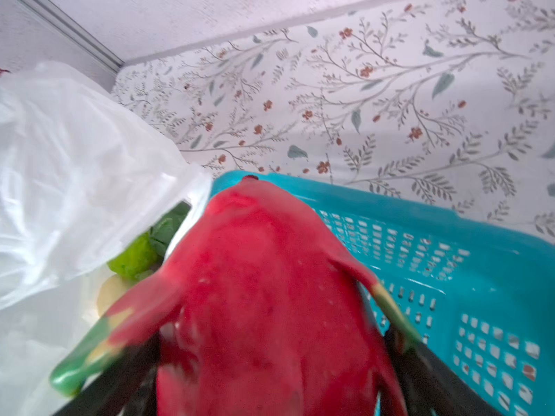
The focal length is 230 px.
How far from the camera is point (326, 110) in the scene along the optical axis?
0.32m

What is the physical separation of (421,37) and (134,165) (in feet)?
1.14

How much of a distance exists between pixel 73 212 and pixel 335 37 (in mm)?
374

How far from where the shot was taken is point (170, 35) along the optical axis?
52.6 cm

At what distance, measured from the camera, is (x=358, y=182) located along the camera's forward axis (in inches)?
10.82

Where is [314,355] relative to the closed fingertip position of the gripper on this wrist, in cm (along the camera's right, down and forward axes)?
(1.2, -0.4, -2.0)

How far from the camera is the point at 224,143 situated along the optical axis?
1.266 ft

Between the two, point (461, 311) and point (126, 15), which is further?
point (126, 15)

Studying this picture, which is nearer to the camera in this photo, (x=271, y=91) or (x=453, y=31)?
(x=453, y=31)

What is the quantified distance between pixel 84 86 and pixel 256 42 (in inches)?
13.83

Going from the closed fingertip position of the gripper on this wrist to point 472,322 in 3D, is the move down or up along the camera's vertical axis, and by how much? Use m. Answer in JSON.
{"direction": "down", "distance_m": 0.042}

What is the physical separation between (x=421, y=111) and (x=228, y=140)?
0.27m

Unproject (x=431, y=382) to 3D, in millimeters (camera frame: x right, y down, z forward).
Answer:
(45, 47, 68)

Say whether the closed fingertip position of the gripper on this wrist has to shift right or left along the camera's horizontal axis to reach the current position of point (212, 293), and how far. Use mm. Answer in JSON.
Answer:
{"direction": "left", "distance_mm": 21}

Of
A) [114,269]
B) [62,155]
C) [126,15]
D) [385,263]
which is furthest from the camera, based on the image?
[126,15]

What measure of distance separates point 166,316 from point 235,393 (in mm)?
31

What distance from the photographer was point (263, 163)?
0.34 metres

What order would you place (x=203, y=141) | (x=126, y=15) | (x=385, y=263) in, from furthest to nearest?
(x=126, y=15)
(x=203, y=141)
(x=385, y=263)

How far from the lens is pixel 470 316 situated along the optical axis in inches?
7.83

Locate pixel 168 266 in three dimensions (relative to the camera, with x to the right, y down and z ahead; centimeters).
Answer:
(-3.9, 1.9, 8.3)

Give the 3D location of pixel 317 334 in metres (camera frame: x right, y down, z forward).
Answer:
(0.013, 0.039, 0.077)

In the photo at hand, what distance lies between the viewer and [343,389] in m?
0.07

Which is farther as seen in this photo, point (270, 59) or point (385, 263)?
point (270, 59)

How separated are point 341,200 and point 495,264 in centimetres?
9.9

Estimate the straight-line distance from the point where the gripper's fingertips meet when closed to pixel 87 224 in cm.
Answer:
11.4

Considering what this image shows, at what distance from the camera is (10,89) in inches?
4.42

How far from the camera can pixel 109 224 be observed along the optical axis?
13.3cm
